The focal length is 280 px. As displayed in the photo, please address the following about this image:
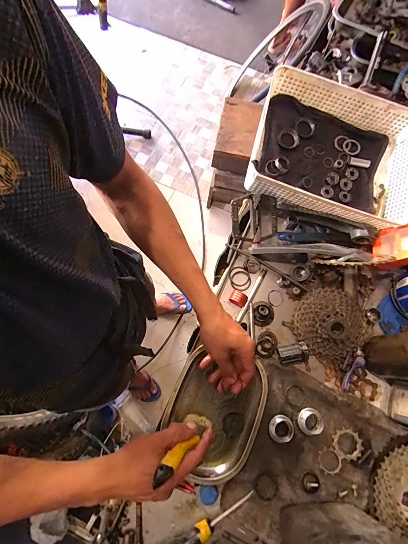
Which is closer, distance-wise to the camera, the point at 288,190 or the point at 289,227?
the point at 288,190

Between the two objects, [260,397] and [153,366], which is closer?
[260,397]

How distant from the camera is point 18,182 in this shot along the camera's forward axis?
210mm

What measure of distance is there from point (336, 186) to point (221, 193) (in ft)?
3.109

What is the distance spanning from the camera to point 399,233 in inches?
22.78

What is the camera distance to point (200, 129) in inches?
68.75

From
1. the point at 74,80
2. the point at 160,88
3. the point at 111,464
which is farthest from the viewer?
the point at 160,88

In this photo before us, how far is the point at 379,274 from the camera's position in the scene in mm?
592

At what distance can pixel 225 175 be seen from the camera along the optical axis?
4.423 ft

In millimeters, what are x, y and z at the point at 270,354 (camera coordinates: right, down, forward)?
(127, 158, 540)

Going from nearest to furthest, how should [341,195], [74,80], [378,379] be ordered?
[74,80]
[378,379]
[341,195]

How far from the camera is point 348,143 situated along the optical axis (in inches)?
24.84

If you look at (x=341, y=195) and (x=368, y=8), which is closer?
(x=341, y=195)

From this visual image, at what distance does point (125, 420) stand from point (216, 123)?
5.534 ft

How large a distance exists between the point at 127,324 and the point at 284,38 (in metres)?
1.936

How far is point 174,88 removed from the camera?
1.795 metres

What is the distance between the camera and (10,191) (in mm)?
206

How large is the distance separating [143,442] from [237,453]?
0.183 meters

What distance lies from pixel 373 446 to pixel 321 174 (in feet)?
1.768

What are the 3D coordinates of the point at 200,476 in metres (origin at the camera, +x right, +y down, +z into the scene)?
(-0.006, 0.330, 0.456)

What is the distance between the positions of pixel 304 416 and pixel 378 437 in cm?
13.2

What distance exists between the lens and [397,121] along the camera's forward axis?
0.603 meters

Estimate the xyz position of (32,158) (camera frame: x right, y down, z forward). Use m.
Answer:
(-0.132, -0.088, 0.220)
